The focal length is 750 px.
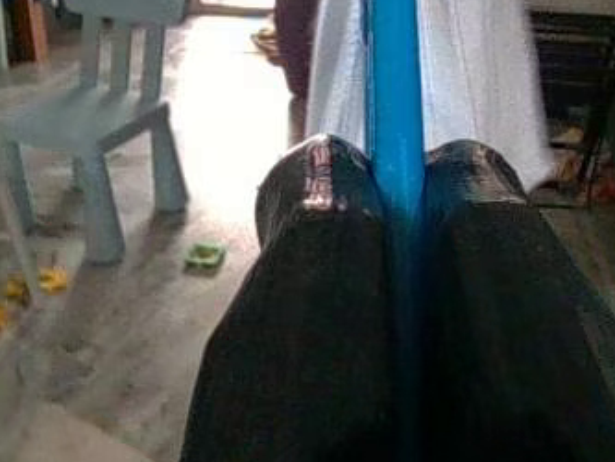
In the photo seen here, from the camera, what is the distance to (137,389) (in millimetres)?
1286

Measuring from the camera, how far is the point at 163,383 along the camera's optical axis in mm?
1295

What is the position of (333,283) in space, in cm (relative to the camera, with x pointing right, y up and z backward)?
(0.2, -0.4, -6.7)

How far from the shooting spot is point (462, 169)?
0.086m

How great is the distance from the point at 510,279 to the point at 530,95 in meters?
0.119

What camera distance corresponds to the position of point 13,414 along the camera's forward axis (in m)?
1.235

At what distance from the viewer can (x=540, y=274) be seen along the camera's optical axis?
2.67 inches

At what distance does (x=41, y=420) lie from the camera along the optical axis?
1.224 m

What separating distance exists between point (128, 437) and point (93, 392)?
120mm

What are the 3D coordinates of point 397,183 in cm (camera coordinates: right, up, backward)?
(1.1, 0.6, -8.9)

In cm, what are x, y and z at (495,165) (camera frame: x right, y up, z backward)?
(2.2, 0.8, -8.6)

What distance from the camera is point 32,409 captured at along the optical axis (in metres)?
1.243

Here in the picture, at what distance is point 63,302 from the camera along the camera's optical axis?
147.0 centimetres

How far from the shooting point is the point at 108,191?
1.524 m

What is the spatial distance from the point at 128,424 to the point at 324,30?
3.748 feet
